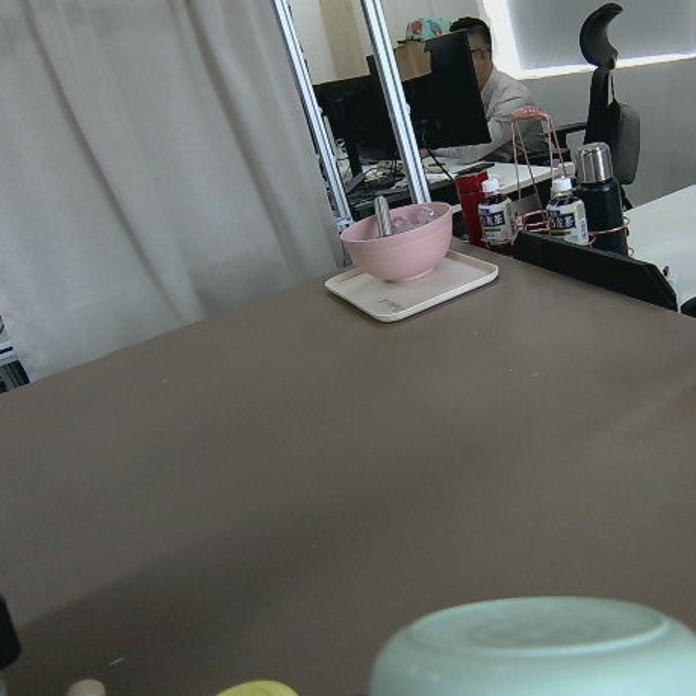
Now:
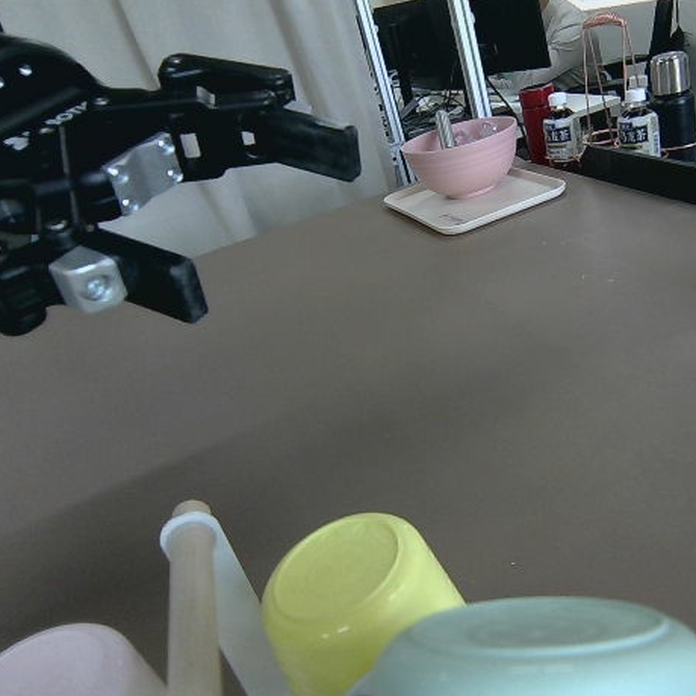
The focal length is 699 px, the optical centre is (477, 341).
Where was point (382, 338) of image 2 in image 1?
[316, 436]
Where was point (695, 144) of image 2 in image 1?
[621, 228]
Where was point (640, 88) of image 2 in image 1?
[567, 177]
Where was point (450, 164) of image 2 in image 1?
[388, 251]
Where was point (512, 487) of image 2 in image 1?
[432, 601]
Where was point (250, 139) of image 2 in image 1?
moved
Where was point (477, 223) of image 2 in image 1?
[414, 309]
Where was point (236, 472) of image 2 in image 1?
[165, 588]
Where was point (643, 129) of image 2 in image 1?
[570, 216]
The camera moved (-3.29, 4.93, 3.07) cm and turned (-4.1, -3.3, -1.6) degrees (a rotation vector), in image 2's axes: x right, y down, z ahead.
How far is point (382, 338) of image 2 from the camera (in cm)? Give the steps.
Match in image 1: (316, 436)
Lens distortion: small
With the camera's turn undone = (316, 436) rotated by (4.1, 3.3, 1.6) degrees = (357, 381)
Shift in y = 381 - 338 = 43 px
Pixels from centre = 381 - 341 = 40 px
Depth = (focal length * move down - pixels from centre * move ahead) / shift = (699 * 4.93 - 40 * 3.07) / 43 = (3446.07 - 122.8) / 43 = 3323.27 / 43 = 77.3 cm
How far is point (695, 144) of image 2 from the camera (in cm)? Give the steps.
Match in image 1: (621, 228)
Lens distortion: small
With the camera's turn undone = (621, 228) rotated by (4.1, 3.3, 1.6) degrees = (670, 179)
Shift in y = 179 - 144 = 35 px
Pixels from centre = 179 - 341 = -162 px
Depth = (focal length * move down - pixels from centre * move ahead) / shift = (699 * 4.93 - (-162) * 3.07) / 35 = (3446.07 - (-497.34)) / 35 = 3943.41 / 35 = 112.7 cm
